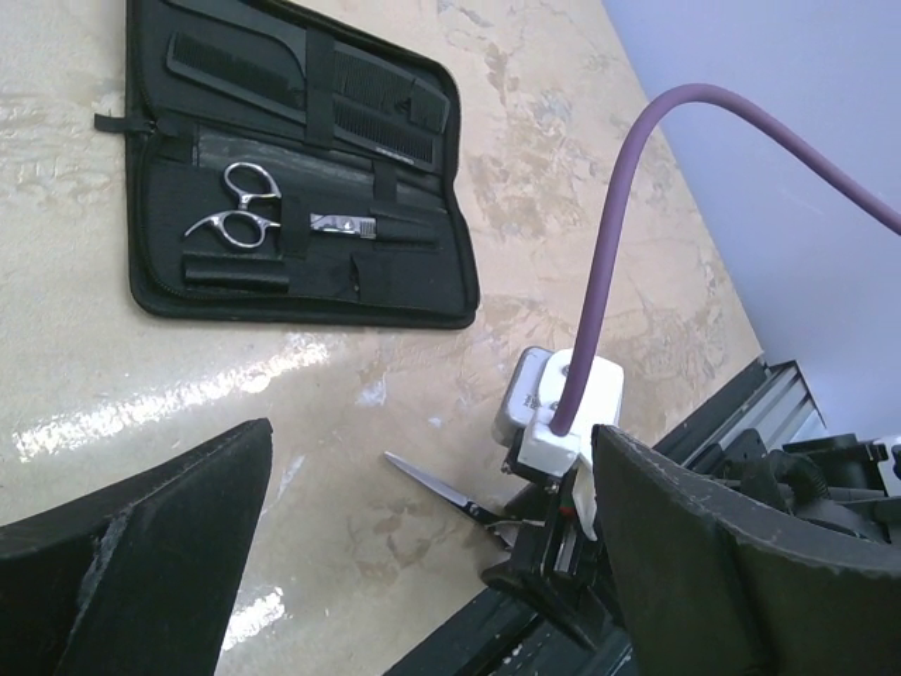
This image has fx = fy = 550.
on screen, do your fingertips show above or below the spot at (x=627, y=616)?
above
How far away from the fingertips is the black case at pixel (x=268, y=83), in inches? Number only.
11
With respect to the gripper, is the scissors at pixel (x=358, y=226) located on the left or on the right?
left
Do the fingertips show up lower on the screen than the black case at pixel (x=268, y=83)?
yes
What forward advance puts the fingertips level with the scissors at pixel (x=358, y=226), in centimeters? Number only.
21
